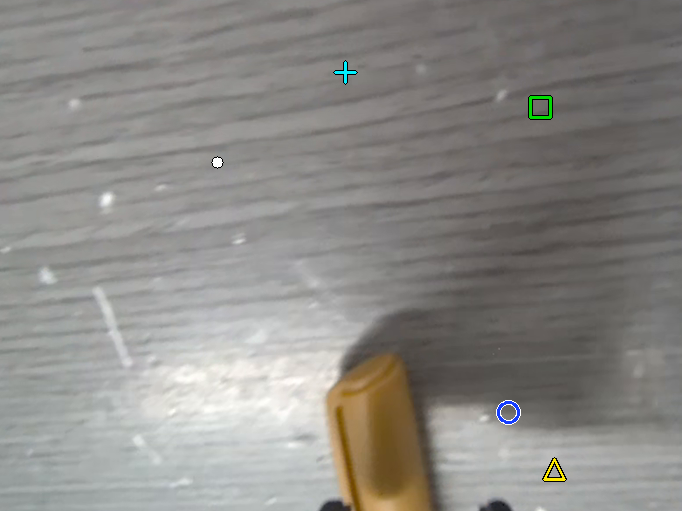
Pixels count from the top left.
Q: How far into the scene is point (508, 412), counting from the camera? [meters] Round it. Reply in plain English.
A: It's about 0.11 m away.
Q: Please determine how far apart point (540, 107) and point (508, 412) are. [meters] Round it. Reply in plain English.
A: The distance is about 0.05 m.
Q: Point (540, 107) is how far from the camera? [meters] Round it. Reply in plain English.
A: Maybe 0.09 m.
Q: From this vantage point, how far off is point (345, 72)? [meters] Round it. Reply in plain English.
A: Around 0.10 m.
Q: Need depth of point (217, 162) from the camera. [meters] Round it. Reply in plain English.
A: About 0.11 m from the camera.
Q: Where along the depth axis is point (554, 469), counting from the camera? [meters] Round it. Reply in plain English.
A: That's 0.11 m.
